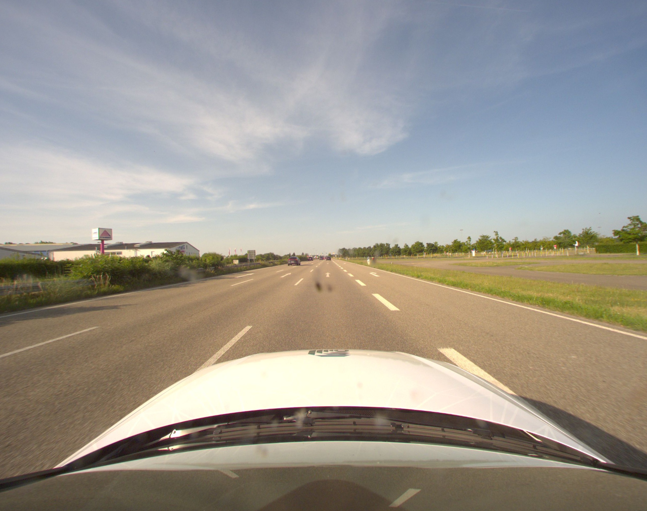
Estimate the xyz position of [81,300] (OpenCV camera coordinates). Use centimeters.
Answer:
(-901, 165, 928)

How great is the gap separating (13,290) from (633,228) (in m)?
66.3

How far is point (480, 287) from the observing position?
10.4 metres

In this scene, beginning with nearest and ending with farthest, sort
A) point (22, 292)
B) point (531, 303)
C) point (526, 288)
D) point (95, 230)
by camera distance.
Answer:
point (531, 303) → point (22, 292) → point (526, 288) → point (95, 230)

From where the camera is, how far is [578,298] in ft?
27.3

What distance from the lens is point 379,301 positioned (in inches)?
323

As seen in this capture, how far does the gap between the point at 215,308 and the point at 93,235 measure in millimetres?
53815

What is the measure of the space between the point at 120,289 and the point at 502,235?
76.6m

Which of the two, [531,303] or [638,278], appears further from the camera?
[638,278]

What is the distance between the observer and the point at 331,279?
16018mm

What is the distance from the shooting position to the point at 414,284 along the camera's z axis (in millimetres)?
13084

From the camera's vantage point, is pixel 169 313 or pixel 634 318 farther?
pixel 169 313

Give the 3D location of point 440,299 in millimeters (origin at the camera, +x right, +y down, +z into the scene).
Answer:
(4009, 1482, 8498)

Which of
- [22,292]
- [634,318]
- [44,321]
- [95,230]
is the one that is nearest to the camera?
[634,318]

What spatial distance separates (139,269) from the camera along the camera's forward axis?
13472 millimetres

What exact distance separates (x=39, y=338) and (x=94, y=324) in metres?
1.01

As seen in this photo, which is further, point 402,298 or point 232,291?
point 232,291

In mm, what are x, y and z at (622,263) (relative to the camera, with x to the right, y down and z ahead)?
(32528, 870, 26802)

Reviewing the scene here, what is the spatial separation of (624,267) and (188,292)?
37.3m

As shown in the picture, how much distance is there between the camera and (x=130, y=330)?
212 inches

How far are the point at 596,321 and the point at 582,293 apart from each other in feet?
16.5

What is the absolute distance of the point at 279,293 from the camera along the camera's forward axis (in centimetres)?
1025

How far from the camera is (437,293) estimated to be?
956 cm
